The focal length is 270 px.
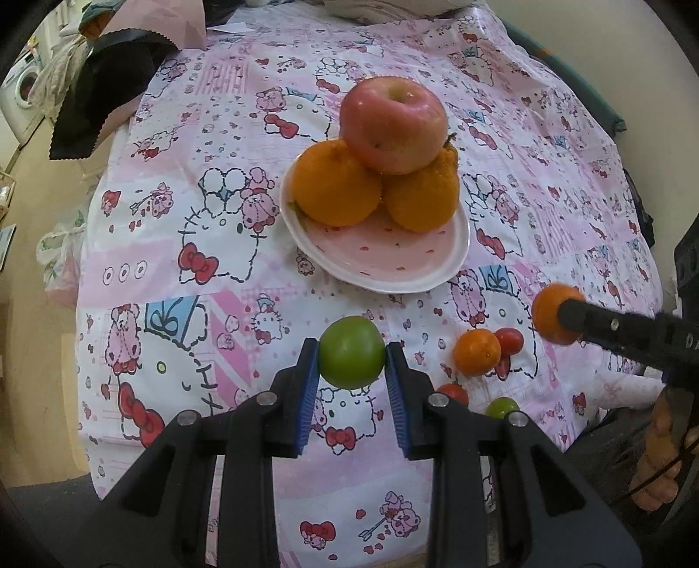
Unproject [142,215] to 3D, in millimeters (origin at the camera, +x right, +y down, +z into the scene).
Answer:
(-210, -64, 204)

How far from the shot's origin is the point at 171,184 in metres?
0.226

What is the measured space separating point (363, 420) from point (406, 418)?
0.432 feet

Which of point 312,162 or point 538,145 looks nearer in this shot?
point 312,162

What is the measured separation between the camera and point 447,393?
7.61 inches

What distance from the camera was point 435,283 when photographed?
22.9 cm

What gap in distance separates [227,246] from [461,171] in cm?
31.8

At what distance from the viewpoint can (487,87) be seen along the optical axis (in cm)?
51.4

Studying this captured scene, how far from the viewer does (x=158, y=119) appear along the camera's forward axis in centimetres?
25.2

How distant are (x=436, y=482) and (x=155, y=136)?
41.2 cm

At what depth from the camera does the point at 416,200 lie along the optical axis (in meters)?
0.226

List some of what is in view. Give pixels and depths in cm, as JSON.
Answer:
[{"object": "plate", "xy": [437, 261], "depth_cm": 25.7}, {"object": "pink cartoon-print tablecloth", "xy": [245, 279], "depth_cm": 20.8}, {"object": "green fruit", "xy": [350, 351], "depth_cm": 10.8}]

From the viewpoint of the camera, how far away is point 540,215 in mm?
330

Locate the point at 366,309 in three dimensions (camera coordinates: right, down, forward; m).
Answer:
(0.013, 0.026, 0.230)

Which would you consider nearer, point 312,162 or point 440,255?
point 312,162

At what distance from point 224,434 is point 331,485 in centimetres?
14.6

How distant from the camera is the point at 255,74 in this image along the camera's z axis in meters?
0.327

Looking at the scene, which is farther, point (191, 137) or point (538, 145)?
point (538, 145)
